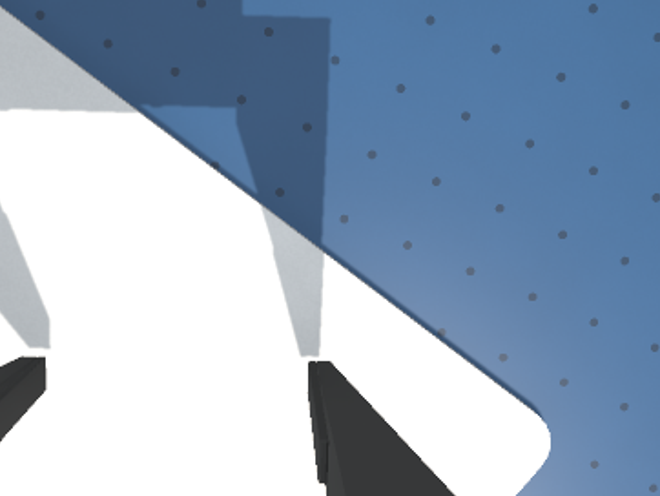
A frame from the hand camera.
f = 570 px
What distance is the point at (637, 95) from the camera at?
The camera is 5.8 inches from the point at (637, 95).

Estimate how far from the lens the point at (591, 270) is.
The depth is 6.2 inches.

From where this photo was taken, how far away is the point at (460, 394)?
Somewhere near 6.2 inches.

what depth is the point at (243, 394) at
Its depth is about 6.0 inches.

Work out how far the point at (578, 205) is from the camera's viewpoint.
That's 6.0 inches.

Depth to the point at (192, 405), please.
6.0 inches from the camera.

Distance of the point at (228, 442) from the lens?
6.1 inches, roughly.

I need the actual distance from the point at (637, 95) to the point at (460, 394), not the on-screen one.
That's roughly 3.5 inches.

